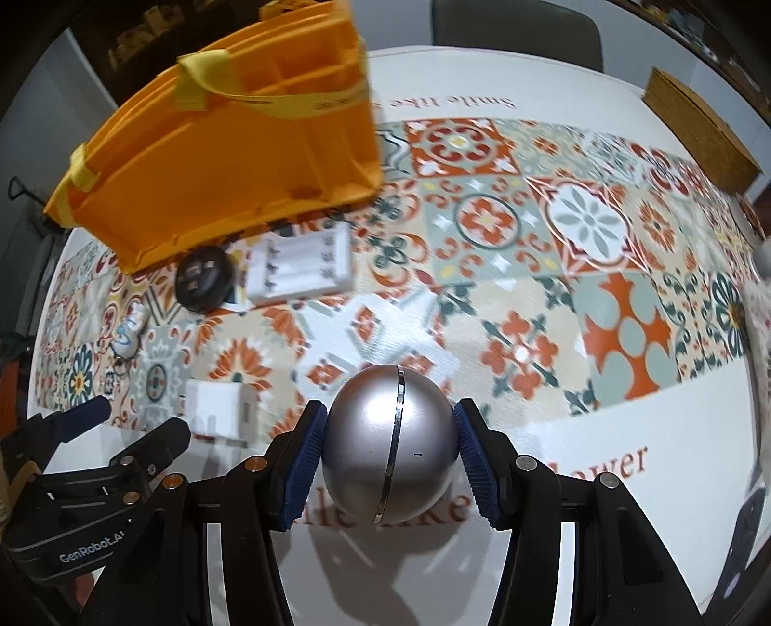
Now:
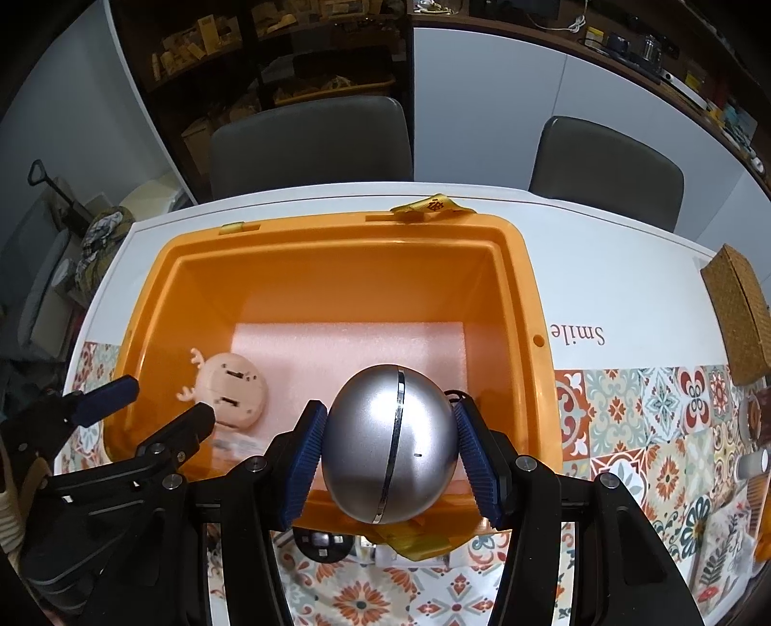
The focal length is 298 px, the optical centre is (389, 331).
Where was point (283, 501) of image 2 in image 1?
on the gripper
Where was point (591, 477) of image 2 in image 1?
[531, 193]
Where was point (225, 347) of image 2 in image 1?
hidden
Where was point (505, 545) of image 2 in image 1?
[424, 260]
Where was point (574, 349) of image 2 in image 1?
[476, 108]
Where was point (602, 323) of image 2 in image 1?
[509, 97]
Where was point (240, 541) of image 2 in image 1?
on the gripper
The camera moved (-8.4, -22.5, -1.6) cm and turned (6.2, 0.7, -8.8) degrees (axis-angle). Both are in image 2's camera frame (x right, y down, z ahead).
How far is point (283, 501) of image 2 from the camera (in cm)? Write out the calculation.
Same point in image 1: it moves with the camera, so can't triangulate
Depth by eye ~ 6.6 cm
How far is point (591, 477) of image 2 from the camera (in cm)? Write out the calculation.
Same point in image 1: (531, 193)
Lens distortion: too large to triangulate
Depth by eye ~ 23.2 cm
